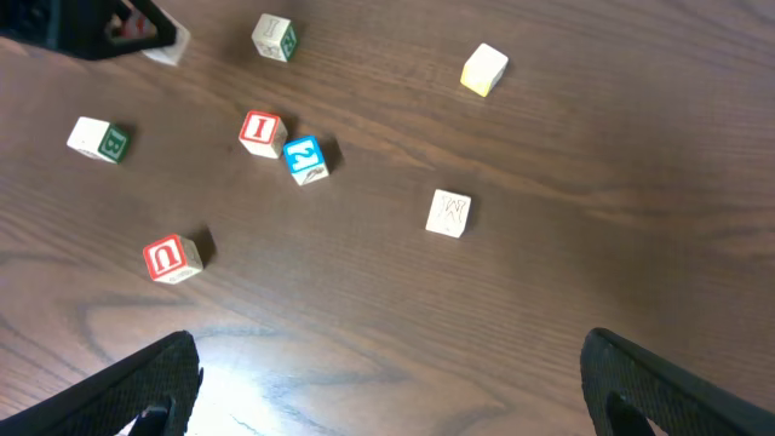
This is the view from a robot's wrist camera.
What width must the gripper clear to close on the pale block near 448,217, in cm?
3.0 cm.
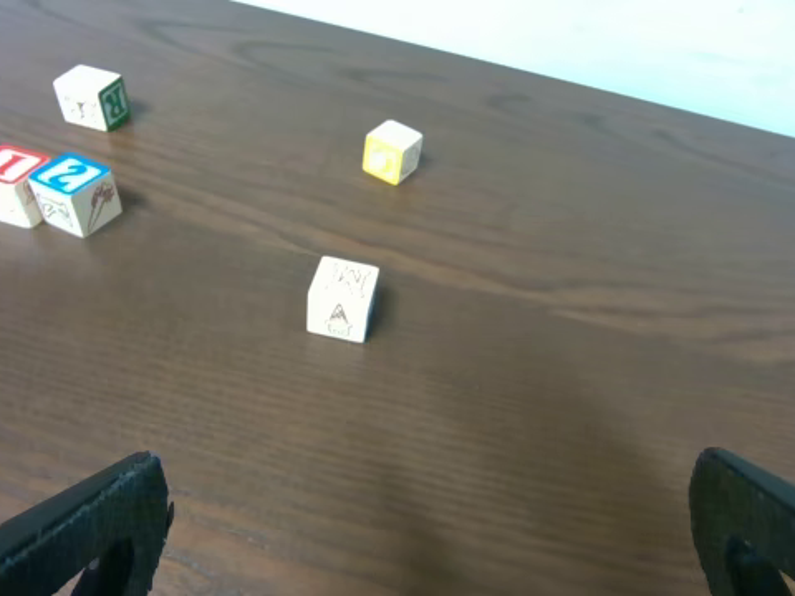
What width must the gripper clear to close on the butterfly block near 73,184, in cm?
4.1 cm.
